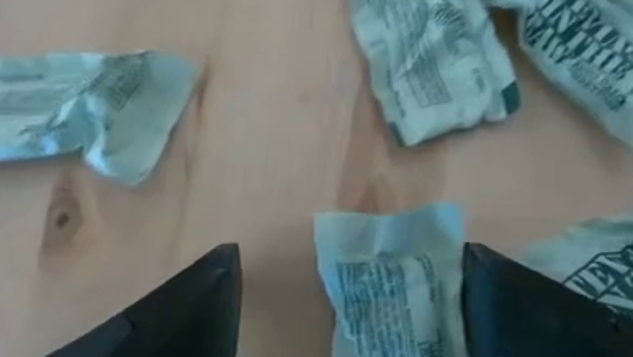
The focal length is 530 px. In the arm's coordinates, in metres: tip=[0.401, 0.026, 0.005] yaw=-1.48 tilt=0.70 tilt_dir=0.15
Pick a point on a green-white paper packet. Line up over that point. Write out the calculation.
Green-white paper packet: at (439, 61)
Going straight down, the gripper lands at: (353, 267)
Gap right in the picture ≈ 0.021 m
Gap up in the picture ≈ 0.044 m
Picture right, in the arm's axes = (cos(yaw), sin(yaw)) = (cos(-1.48), sin(-1.48)) = (0.091, -0.996)
Picture up, in the arm's axes = (-sin(yaw), cos(yaw)) = (0.996, 0.091)
Move = gap right × picture right + gap up × picture up = 0.021 × (0.091, -0.996) + 0.044 × (0.996, 0.091) = (0.046, -0.017) m
Target = tip + move = (0.401, 0.026) + (0.046, -0.017) = (0.447, 0.009) m
Distance to move = √(0.046² + (-0.017)²) = 0.049 m
Lined up before the move (within 0.02 m)? 0.049 ≥ 0.02, so no
